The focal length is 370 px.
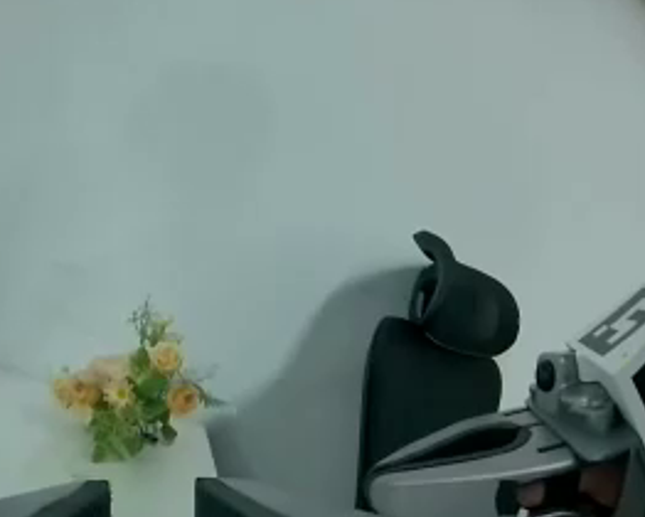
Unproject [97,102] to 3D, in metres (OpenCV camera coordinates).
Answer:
(-0.355, -0.283, 0.531)

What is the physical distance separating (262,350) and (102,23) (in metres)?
0.660

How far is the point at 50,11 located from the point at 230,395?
0.786 m

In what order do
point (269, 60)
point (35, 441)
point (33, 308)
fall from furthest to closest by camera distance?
point (269, 60)
point (33, 308)
point (35, 441)

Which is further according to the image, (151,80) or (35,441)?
(151,80)

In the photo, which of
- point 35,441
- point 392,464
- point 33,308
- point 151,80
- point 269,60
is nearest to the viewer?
point 392,464

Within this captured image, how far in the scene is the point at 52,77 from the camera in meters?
0.500

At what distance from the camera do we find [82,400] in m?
0.323

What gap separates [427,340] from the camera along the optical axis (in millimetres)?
586

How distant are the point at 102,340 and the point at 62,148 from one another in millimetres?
340

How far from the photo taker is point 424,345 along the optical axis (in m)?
0.574

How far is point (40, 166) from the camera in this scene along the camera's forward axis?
0.487 metres

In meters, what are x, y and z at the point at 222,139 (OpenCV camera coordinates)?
(-0.158, -0.207, 0.615)

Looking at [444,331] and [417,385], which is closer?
[417,385]

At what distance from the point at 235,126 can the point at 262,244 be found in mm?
210

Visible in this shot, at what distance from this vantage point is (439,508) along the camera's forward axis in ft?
0.556

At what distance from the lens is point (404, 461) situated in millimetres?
200

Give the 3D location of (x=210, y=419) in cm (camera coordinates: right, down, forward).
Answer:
(-17.6, 27.8, 58.2)

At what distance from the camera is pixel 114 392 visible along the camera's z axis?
323 mm

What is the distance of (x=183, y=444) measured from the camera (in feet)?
1.516

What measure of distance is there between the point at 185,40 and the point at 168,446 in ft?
2.233

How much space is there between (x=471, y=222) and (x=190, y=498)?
721 millimetres
